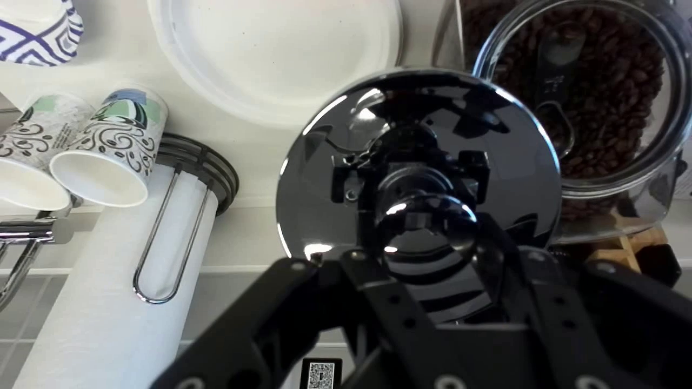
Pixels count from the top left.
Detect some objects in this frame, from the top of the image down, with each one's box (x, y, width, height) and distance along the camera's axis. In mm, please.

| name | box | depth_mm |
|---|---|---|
| white paper plate | [149, 0, 254, 130] | 401 |
| glass coffee bean jar | [456, 0, 236, 244] | 250 |
| coffee bean | [587, 16, 15, 19] | 239 |
| black coffee scoop | [535, 21, 51, 138] | 242 |
| coffee bean | [558, 24, 24, 17] | 239 |
| coffee bean | [630, 69, 19, 14] | 245 |
| patterned paper cup | [50, 86, 118, 121] | 393 |
| patterned paper cup | [0, 93, 94, 118] | 412 |
| white paper towel roll | [14, 166, 203, 223] | 365 |

